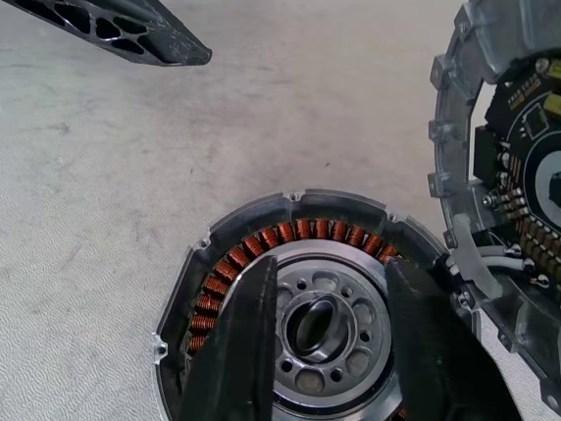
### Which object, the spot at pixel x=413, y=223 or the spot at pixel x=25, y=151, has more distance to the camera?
The spot at pixel x=25, y=151

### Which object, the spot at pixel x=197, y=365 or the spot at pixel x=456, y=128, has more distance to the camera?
The spot at pixel x=456, y=128

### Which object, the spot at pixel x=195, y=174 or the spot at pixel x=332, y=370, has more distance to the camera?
The spot at pixel x=195, y=174

